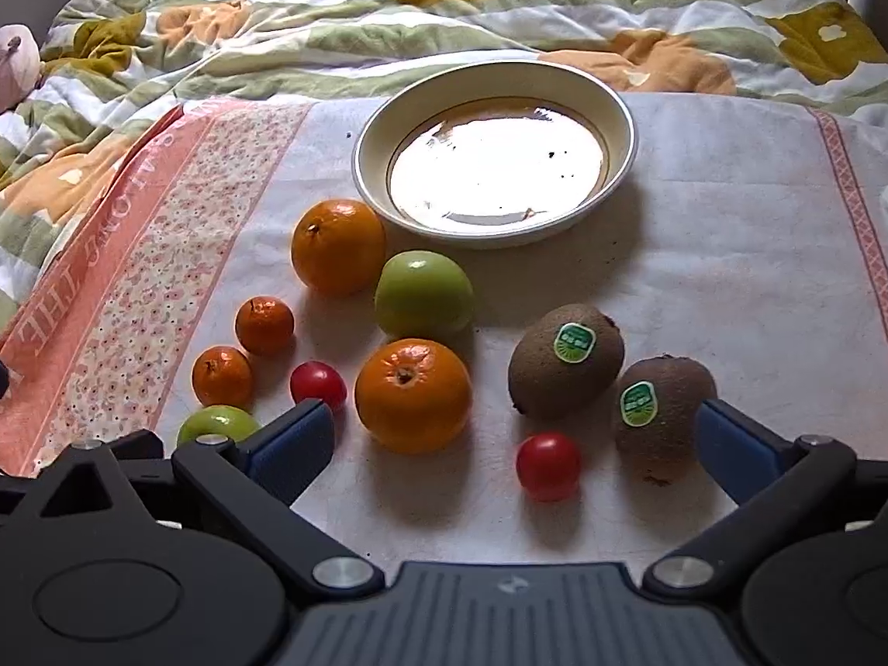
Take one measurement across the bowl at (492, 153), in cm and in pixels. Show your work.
True span ≈ 19.5 cm
Opposite edges: (352, 165), (636, 143)
Span in the image = √((636 − 352)² + (165 − 143)²) = 285 px
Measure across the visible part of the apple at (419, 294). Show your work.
True span ≈ 5.3 cm
Opposite edges: (375, 292), (473, 297)
Span in the image = √((473 − 375)² + (297 − 292)²) = 98 px
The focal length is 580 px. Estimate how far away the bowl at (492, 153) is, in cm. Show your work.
Depth = focal length × true span ÷ span in the image = 580 × 19.5 ÷ 285 = 39.7 cm
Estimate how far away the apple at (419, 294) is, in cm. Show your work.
Depth = focal length × true span ÷ span in the image = 580 × 5.3 ÷ 98 = 31.4 cm
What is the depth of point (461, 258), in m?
0.367
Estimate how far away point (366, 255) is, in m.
0.335
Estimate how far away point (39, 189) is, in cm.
73.5
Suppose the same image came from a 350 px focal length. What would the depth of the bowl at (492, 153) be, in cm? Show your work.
Depth = focal length × true span ÷ span in the image = 350 × 19.5 ÷ 285 = 23.9 cm
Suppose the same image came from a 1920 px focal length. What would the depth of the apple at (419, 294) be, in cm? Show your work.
Depth = focal length × true span ÷ span in the image = 1920 × 5.3 ÷ 98 = 103.8 cm
